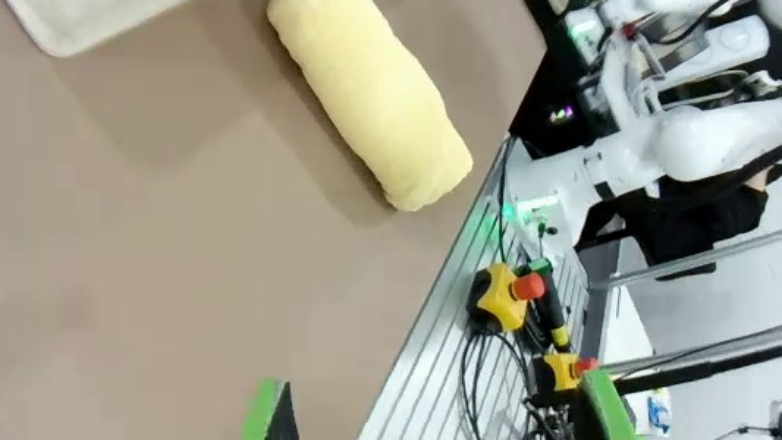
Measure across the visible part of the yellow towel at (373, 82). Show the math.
Physical size ≈ 8.2 cm
Endpoints: (327, 113), (412, 56)
Apparent size = √((412 − 327)² + (113 − 56)²) = 102 px
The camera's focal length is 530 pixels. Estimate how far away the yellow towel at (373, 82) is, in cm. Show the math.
Distance = focal length × physical size / apparent size = 530 × 8.2 / 102 = 42.6 cm
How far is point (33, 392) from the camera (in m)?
0.197
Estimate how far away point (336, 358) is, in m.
0.366
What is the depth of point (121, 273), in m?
0.254
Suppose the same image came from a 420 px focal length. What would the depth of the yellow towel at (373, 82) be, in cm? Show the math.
Distance = focal length × physical size / apparent size = 420 × 8.2 / 102 = 33.8 cm
